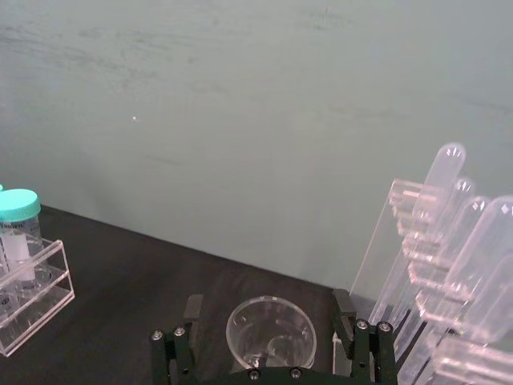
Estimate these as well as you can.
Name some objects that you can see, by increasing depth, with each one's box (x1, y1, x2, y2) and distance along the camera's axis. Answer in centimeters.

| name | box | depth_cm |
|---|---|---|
| clear acrylic pipette rack | [350, 144, 513, 385] | 17.3 |
| clear acrylic pipette rack | [0, 240, 75, 357] | 29.5 |

